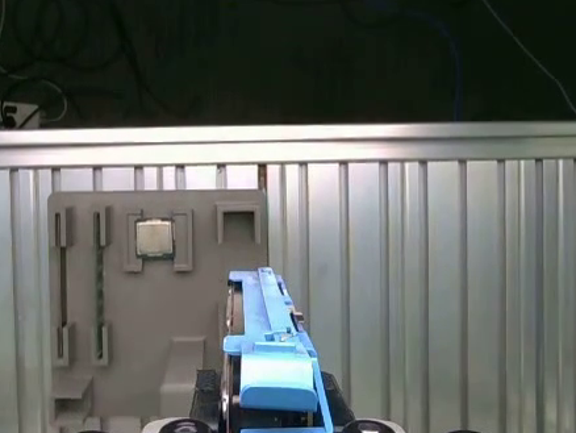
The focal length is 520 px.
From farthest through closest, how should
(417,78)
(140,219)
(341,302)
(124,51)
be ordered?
(417,78) > (124,51) > (341,302) > (140,219)

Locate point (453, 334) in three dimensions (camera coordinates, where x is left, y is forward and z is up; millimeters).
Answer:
(-164, 542, -118)

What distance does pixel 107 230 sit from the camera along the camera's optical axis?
0.469 meters

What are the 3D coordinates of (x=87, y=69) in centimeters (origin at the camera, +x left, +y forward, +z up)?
(50.8, 125.9, 37.3)

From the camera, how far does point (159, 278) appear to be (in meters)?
0.488

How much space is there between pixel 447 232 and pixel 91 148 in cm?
36.0

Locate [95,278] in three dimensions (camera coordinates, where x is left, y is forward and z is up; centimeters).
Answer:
(17.8, 46.9, -5.7)

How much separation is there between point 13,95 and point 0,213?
0.923 meters

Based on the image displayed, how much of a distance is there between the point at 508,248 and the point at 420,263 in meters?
0.092

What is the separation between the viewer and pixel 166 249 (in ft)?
1.568

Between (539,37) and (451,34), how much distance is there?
0.239 metres

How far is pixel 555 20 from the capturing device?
1.409 meters

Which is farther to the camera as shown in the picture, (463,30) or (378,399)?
(463,30)

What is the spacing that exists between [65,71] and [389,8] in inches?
33.45

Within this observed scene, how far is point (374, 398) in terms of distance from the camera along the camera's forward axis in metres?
0.535

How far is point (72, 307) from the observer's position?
1.579 feet

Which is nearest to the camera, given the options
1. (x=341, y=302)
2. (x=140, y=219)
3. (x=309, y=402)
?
(x=309, y=402)

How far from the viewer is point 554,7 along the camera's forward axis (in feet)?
4.610

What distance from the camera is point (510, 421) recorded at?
55.6 centimetres

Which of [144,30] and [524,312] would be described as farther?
[144,30]

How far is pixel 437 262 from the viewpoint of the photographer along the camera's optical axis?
0.535 metres

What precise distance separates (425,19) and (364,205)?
3.344 feet

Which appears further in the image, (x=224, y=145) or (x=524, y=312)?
(x=524, y=312)
